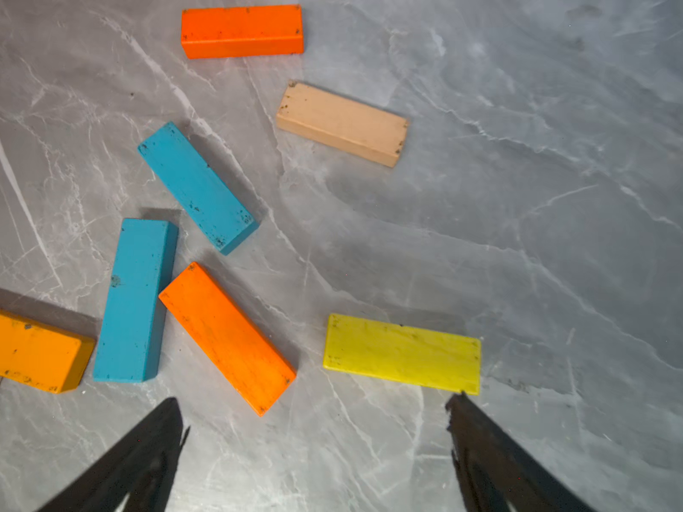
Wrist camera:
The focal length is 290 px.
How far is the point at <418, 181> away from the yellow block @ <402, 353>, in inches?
about 4.4 inches
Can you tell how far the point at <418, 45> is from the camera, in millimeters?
about 236 millimeters
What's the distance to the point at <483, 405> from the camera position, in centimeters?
about 18.4 centimeters
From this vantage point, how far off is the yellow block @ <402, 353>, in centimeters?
about 17.0 centimeters
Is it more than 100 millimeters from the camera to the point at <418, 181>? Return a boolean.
true
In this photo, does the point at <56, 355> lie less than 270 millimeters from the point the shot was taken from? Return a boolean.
true
